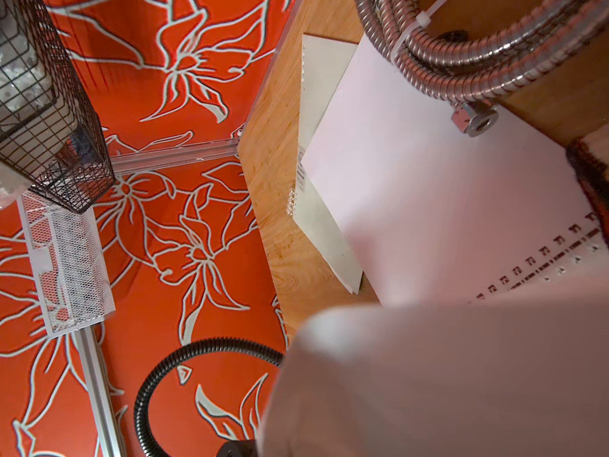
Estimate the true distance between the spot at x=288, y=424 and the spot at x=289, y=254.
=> 53.3 cm.
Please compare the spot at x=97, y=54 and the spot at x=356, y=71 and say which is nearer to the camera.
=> The spot at x=356, y=71.
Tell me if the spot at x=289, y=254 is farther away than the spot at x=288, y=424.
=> Yes.
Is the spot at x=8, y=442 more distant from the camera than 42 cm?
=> Yes.
